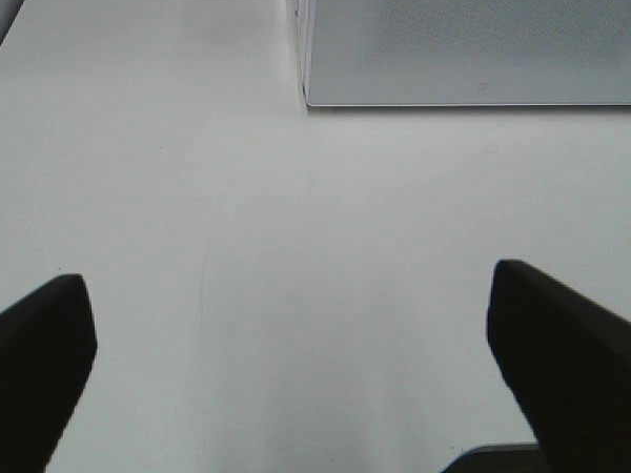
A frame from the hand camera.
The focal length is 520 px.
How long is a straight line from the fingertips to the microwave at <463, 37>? 42.5 cm
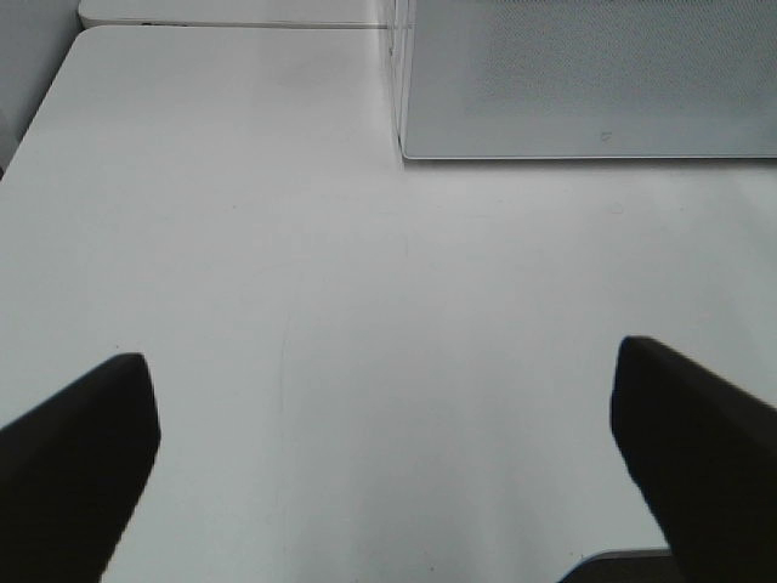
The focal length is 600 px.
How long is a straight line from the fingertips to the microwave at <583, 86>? 42.8 cm
